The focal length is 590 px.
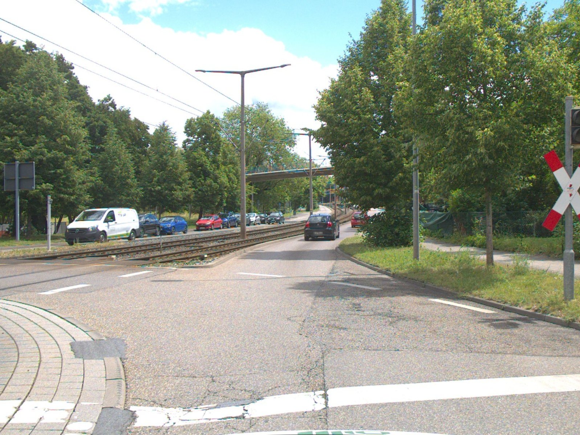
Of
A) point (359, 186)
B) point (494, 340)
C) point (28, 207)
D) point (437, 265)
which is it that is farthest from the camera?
point (28, 207)

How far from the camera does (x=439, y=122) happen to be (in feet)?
44.6

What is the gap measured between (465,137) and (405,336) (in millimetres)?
6266

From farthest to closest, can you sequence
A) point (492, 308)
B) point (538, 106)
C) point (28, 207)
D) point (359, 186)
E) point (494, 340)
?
point (28, 207)
point (359, 186)
point (538, 106)
point (492, 308)
point (494, 340)

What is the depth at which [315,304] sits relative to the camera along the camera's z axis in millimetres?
9864

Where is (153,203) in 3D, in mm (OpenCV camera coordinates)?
(-12741, -1207, 55152)

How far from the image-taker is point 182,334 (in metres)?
7.59

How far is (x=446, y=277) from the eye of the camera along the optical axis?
41.4ft

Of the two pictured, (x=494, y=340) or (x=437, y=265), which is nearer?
(x=494, y=340)

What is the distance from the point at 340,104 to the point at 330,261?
655 centimetres

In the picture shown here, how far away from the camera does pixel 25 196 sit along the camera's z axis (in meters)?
34.8

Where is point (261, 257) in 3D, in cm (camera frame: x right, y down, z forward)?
(-100, 134, 2045)

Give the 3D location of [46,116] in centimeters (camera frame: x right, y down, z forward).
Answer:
(-1452, -574, 3549)

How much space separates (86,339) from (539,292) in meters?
7.21

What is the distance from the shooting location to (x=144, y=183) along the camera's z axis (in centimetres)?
5506

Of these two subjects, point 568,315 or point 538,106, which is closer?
point 568,315

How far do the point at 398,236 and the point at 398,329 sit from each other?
14.2 meters

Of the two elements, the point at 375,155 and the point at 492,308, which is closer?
the point at 492,308

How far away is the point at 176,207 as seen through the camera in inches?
2231

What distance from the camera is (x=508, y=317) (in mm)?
8731

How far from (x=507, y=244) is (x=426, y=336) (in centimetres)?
1299

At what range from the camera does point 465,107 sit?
14.6 metres

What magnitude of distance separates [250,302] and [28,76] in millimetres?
31691
